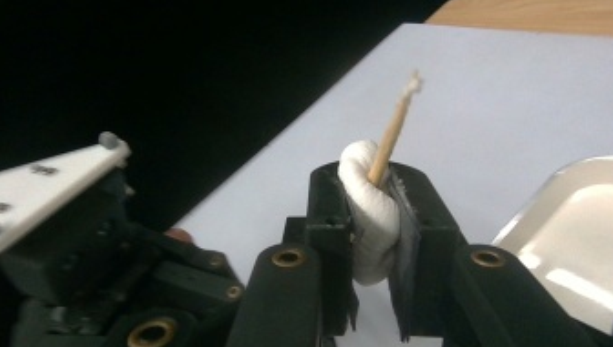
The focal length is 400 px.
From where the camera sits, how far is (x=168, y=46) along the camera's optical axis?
3.023 ft

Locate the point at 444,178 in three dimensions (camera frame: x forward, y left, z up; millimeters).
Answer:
(312, -110, -4)

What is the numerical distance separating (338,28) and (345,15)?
0.041 m

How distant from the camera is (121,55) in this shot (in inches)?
35.01

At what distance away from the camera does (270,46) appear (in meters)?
1.019

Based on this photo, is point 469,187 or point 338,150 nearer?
point 469,187

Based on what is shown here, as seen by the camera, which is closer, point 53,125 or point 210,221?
point 210,221

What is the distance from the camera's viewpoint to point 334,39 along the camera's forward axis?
1.093 meters

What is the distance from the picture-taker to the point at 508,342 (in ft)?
0.166

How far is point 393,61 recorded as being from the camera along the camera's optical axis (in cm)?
48.4

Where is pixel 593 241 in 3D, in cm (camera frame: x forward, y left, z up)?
(21.7, -16.4, -3.9)

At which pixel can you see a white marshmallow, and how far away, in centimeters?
[374,221], 8.9 centimeters

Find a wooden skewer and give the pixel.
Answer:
(393, 139)

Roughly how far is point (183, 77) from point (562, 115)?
33.10 inches

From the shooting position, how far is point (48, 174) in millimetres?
154

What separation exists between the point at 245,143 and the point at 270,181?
0.628 meters

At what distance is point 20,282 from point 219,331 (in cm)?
13.2

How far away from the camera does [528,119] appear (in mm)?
305

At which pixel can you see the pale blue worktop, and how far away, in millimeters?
[504,94], 339 millimeters

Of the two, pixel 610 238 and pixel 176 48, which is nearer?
pixel 610 238
